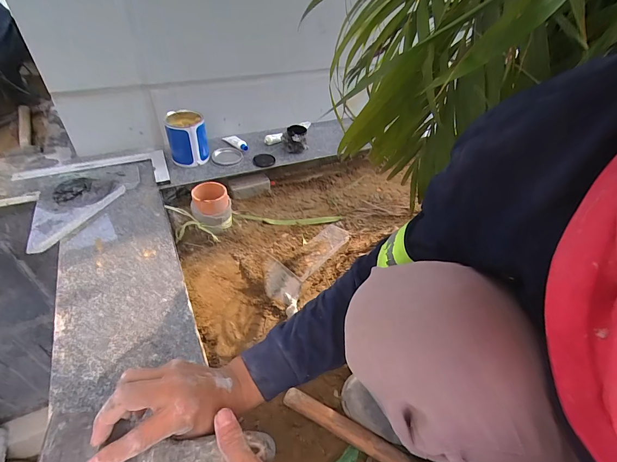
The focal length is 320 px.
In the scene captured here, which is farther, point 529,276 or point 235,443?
point 235,443

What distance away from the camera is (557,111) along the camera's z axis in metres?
0.18

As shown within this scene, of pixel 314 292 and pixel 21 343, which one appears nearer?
pixel 314 292

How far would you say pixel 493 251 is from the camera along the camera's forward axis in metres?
0.22

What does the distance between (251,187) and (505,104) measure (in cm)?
80.1

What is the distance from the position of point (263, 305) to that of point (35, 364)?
41.04 inches

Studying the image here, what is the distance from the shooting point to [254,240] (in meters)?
0.85

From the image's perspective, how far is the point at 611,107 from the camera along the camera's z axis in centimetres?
16.1

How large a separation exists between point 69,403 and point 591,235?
0.62m

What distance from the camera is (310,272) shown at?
2.509 feet

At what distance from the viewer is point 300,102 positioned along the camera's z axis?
119.0cm

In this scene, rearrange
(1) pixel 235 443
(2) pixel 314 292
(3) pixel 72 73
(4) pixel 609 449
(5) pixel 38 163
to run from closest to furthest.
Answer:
(4) pixel 609 449 → (1) pixel 235 443 → (2) pixel 314 292 → (5) pixel 38 163 → (3) pixel 72 73

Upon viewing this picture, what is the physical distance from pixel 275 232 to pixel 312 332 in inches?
21.16

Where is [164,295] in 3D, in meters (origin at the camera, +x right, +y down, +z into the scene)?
(-0.270, 0.122, 0.607)

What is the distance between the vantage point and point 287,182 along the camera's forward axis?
1.06 m

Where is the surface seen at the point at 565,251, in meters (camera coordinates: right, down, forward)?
(0.139, 0.011, 0.175)

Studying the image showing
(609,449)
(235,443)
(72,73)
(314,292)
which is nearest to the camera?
(609,449)

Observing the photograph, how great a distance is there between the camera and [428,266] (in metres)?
0.25

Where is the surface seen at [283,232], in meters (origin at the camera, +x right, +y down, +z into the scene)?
(-0.070, 0.004, 0.893)

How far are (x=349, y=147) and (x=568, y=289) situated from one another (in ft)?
0.88

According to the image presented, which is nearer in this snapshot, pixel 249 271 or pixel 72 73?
pixel 249 271

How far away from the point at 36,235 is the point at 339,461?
727mm

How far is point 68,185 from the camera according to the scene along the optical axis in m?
0.77
